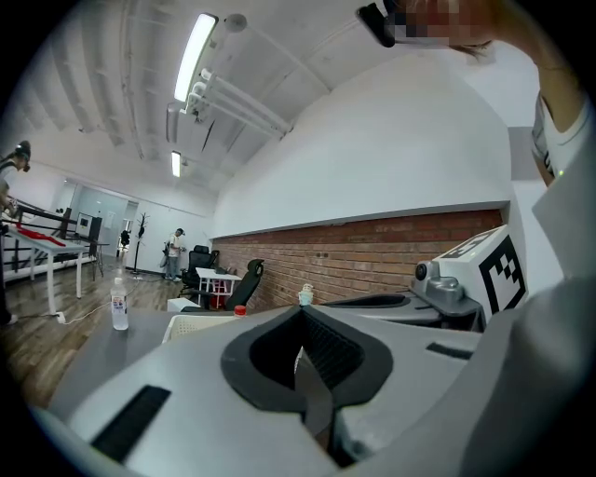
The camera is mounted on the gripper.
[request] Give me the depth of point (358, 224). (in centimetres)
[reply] About 91.5 centimetres.
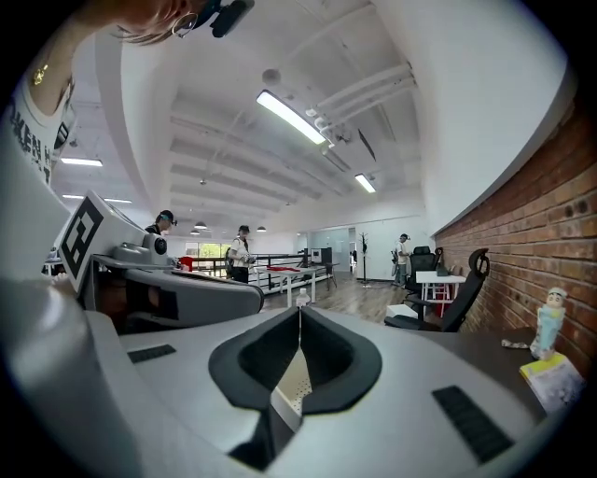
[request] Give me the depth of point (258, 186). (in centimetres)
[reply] About 519.7 centimetres.
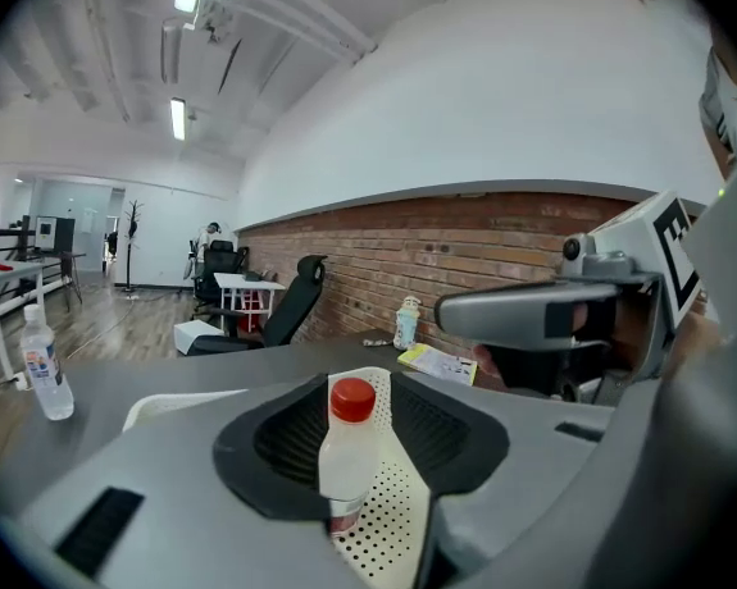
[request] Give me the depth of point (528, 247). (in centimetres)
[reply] About 57.2 centimetres.
